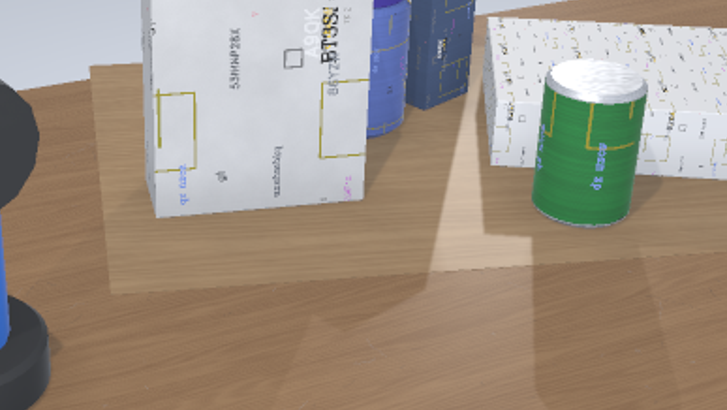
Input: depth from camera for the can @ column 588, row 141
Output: 99.4 centimeters
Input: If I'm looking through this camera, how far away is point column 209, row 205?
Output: 101.9 centimeters
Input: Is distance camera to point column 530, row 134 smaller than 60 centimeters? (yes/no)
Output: no
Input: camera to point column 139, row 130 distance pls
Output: 114.3 centimeters
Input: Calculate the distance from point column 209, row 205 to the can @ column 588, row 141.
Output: 28.6 centimeters
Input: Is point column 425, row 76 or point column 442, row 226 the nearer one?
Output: point column 442, row 226
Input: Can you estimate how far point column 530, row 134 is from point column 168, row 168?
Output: 30.2 centimeters
